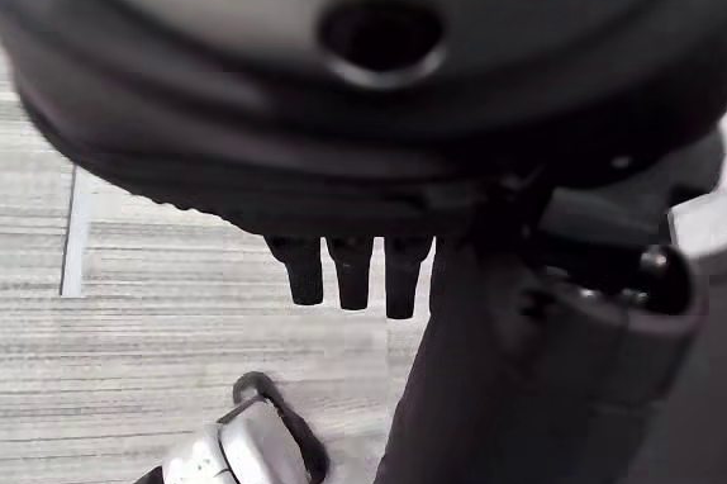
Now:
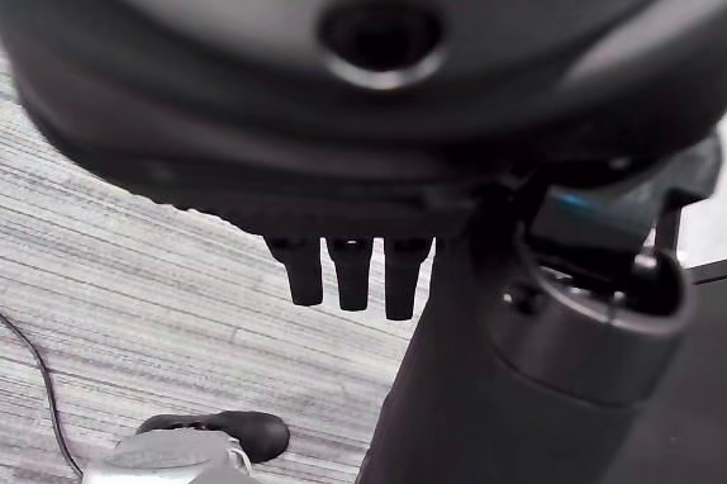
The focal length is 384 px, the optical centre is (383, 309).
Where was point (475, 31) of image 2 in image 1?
on the gripper
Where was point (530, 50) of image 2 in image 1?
on the gripper
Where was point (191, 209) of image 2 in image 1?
on the gripper
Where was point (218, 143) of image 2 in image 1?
on the gripper
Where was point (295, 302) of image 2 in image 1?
on the gripper
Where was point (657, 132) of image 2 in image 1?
on the gripper
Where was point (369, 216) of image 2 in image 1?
on the gripper
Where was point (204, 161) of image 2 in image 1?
on the gripper
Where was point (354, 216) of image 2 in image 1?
on the gripper
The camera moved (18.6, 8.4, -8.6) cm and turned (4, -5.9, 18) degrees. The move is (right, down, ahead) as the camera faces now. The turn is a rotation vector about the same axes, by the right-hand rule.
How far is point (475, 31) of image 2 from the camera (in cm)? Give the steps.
Match in image 1: it moves with the camera, so can't triangulate
Depth by eye ~ 3.9 cm
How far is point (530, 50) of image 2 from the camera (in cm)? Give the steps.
Match in image 1: it moves with the camera, so can't triangulate
Depth by eye ~ 4.0 cm
